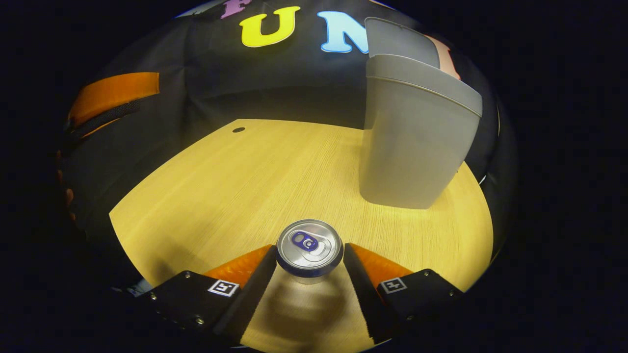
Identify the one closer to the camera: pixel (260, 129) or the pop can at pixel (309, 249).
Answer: the pop can at pixel (309, 249)
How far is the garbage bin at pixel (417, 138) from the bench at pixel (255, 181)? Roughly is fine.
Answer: 0.32 m
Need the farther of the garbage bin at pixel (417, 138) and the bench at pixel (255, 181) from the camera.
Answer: the bench
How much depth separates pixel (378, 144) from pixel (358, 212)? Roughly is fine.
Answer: 0.07 m
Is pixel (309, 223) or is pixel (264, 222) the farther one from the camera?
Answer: pixel (264, 222)
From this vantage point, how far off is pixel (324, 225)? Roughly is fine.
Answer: 0.14 m
